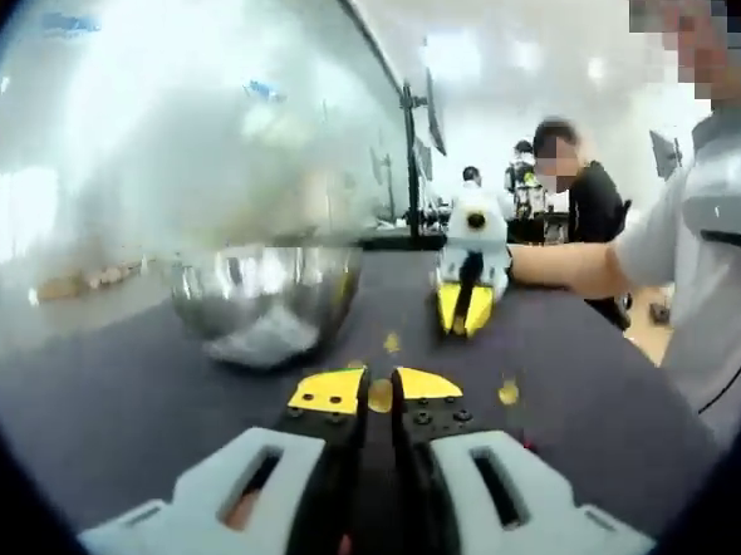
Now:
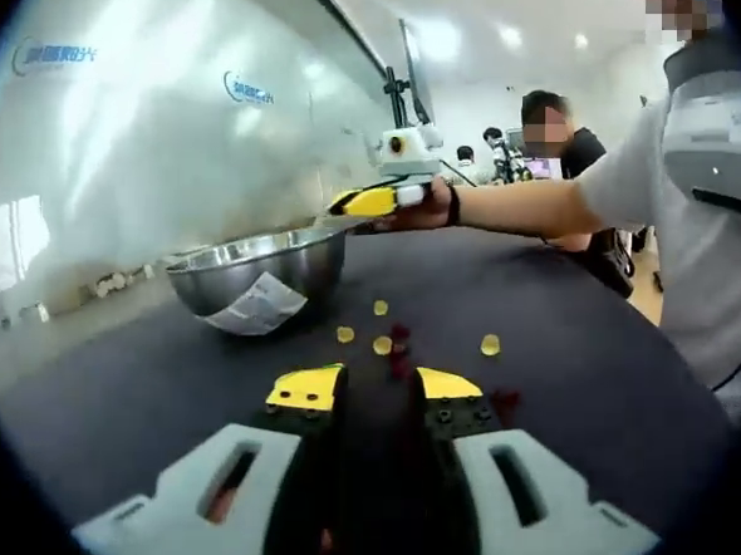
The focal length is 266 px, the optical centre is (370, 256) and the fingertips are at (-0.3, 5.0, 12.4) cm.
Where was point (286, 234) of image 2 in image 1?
[295, 248]
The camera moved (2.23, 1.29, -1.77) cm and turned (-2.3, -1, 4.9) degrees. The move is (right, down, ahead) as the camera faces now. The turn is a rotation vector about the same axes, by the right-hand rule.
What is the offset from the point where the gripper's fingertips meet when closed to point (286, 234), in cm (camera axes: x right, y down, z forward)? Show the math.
In image 1: (295, 248)
Lens distortion: small
With the camera's turn undone = (295, 248) rotated by (2.3, 1, -4.9) degrees = (299, 244)
Parallax in x = 299 - 286 = 13 px
Pixels from centre = 299 - 370 = -71 px
Depth = (focal length × move right - pixels from centre × move ahead) / parallax = (266 × 2.23 - (-71) × (-1.77)) / 13 = (593.18 - 125.67) / 13 = 467.51 / 13 = 36.0 cm
Right of the camera ≈ -11.7 cm
Down from the camera ≈ -3.2 cm
From the fingertips = (right, down, depth) - fingertips = (-11.7, -3.2, 36.0) - (-0.3, 5.0, 12.4) = (-11.4, -8.2, 23.6) cm
If I closed now, would that point be between the fingertips? no
